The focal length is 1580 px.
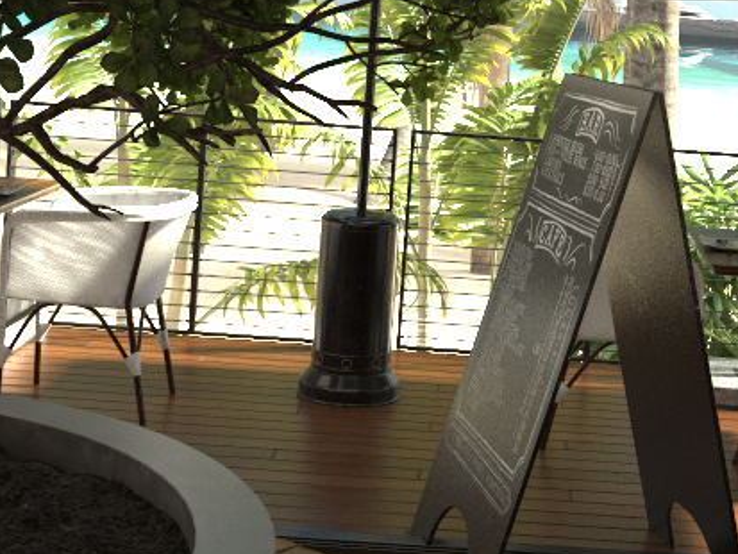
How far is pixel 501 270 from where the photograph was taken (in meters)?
4.70

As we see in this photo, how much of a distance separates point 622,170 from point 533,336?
0.56 metres

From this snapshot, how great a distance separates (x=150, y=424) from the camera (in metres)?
5.85

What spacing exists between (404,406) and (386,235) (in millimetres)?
667

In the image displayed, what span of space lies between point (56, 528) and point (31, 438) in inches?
17.7

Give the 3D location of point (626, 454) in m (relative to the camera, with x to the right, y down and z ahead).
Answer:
(0.92, 0.64, 5.73)

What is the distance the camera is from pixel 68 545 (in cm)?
225

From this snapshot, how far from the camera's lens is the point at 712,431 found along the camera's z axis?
13.6 feet

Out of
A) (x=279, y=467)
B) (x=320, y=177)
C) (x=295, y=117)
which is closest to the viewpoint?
(x=279, y=467)

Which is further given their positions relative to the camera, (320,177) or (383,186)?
(320,177)

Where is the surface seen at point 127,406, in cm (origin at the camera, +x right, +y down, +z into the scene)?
(-87, 46, 607)

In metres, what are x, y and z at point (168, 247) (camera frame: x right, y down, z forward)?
(-0.71, -0.11, 5.86)

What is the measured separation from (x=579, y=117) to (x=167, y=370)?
2.41m

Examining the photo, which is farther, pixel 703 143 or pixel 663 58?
pixel 703 143

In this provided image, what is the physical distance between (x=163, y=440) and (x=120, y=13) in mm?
1497

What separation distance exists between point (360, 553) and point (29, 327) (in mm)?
2825

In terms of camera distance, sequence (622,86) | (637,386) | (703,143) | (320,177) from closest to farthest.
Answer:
(622,86) < (637,386) < (320,177) < (703,143)

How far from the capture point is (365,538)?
468 centimetres

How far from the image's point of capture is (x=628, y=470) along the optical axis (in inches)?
218

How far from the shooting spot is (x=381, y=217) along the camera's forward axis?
618 centimetres

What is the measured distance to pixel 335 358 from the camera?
6.23 metres

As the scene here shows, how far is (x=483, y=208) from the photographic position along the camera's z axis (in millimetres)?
11771

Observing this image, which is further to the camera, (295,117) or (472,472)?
(295,117)
